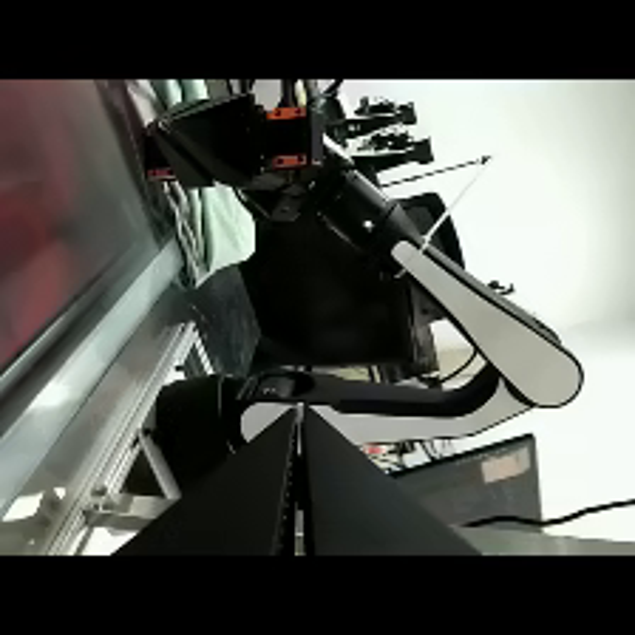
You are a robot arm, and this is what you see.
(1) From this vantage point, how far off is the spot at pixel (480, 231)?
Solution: 475.1 centimeters.
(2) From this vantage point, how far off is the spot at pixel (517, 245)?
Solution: 473.4 centimeters.
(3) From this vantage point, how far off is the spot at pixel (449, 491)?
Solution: 159.4 centimeters.
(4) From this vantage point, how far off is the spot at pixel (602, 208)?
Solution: 459.1 centimeters.
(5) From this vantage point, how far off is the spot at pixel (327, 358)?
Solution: 172.7 centimeters.
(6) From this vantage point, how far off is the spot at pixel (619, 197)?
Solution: 455.8 centimeters.
